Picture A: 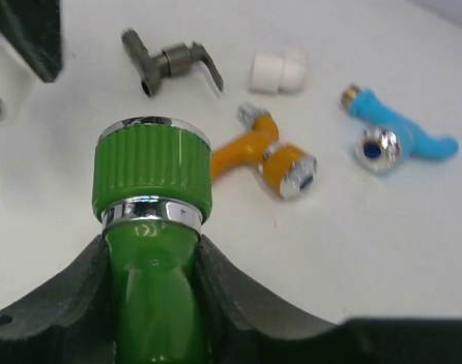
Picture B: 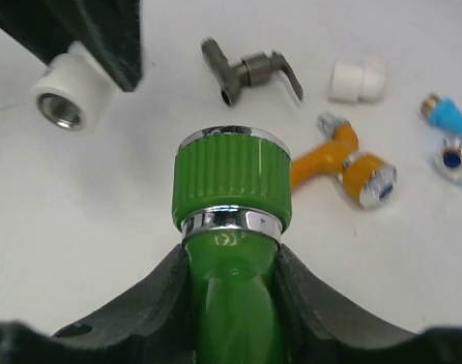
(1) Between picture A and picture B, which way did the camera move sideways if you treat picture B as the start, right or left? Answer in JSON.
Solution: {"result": "right"}
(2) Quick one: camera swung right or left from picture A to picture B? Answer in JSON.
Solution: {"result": "left"}
